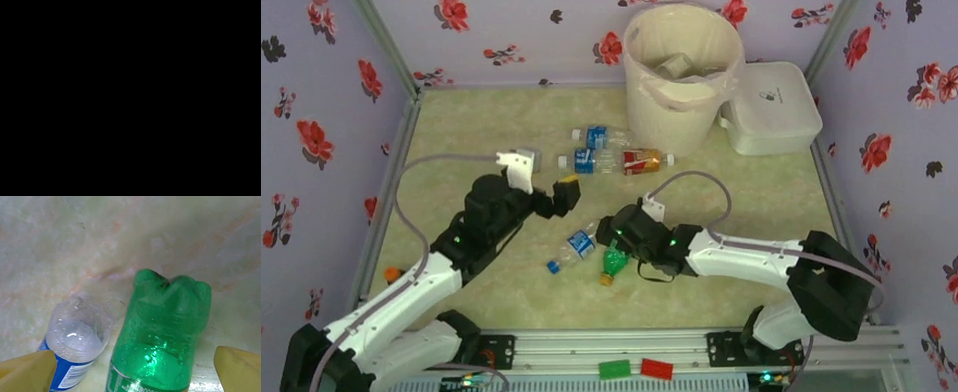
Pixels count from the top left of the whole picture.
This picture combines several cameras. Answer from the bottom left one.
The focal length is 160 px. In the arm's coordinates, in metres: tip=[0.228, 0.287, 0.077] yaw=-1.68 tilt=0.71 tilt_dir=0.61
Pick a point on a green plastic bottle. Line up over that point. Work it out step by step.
Green plastic bottle: pixel (161, 339)
Going straight down, the gripper lands at: (139, 354)
Offset right in the picture ~ 0.013 m
Offset up in the picture ~ 0.009 m
Picture right, in the arm's axes = (cos(yaw), sin(yaw)) = (cos(-1.68), sin(-1.68)) = (-0.109, -0.994)
Picture up, in the arm's axes = (-sin(yaw), cos(yaw)) = (0.994, -0.109)
Move = offset right * picture right + offset up * picture up = 0.013 * (-0.109, -0.994) + 0.009 * (0.994, -0.109) = (0.008, -0.014) m
Target = tip + move = (0.228, 0.287) + (0.008, -0.014) = (0.236, 0.273) m
Length of the move = sqrt(0.008**2 + (-0.014)**2) = 0.016 m
Lined up before the move (within 0.02 m)? 0.016 < 0.02, so yes
